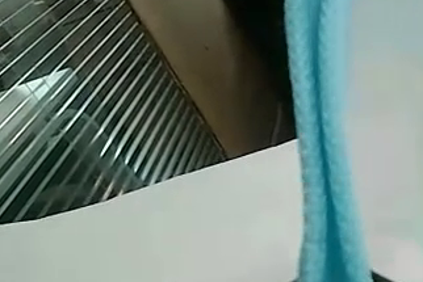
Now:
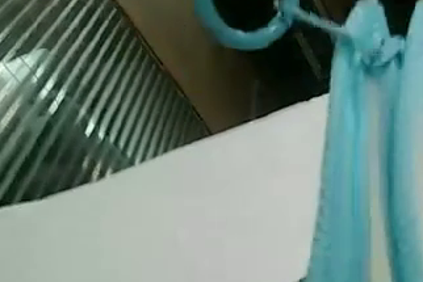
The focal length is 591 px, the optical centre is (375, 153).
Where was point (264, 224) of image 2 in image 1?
[267, 259]
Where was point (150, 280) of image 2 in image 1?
out of view
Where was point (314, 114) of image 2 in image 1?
hidden
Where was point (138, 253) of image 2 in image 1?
out of view
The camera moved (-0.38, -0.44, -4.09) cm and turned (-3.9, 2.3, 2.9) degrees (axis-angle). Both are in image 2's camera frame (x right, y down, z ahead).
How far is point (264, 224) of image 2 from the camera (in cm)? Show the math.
Same point in image 1: (267, 259)
Lens distortion: small
With the camera's turn undone = (267, 259) rotated by (3.9, -2.3, -2.9) degrees = (248, 224)
Parallax in x = 248 - 264 = -16 px
Pixels from centre = 248 - 375 = -127 px
Depth = (focal length × move right - pixels from centre × move ahead) / parallax = (591 × (-0.38) - (-127) × (-4.09)) / (-16) = (-224.58 - 519.43) / (-16) = -744.01 / (-16) = 46.5 cm
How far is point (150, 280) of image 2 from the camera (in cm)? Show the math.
Same point in image 1: out of view, so can't triangulate
Depth ≈ 46.9 cm
